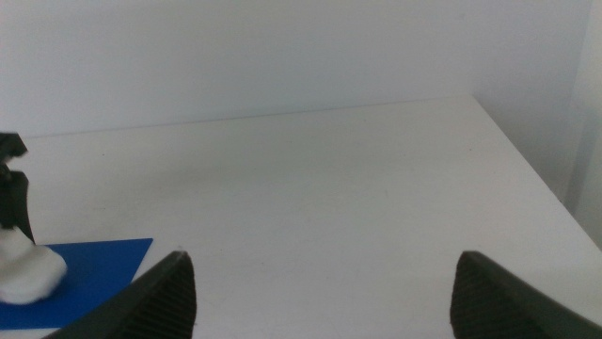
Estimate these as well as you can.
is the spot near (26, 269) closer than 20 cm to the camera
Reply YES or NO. NO
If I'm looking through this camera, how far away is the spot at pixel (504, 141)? approximately 49.8 cm
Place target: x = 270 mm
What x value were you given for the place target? 270 mm
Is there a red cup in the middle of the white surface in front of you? No, the middle of the white surface is empty.
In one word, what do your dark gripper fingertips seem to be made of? Plastic
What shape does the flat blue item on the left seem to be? Rectangular
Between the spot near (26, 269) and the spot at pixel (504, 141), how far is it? approximately 49.7 cm
